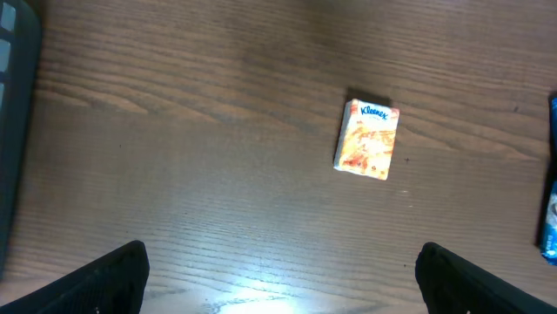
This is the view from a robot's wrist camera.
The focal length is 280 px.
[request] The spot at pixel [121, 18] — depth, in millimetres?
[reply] 300 millimetres
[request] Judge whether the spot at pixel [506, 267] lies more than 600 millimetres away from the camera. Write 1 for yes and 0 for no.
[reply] 0
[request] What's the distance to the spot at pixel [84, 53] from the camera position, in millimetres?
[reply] 297 millimetres
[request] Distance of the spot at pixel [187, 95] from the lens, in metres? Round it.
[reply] 0.30 metres
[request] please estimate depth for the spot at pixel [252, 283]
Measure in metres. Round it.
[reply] 0.30 metres
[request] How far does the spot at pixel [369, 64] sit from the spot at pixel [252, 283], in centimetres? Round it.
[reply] 27 centimetres
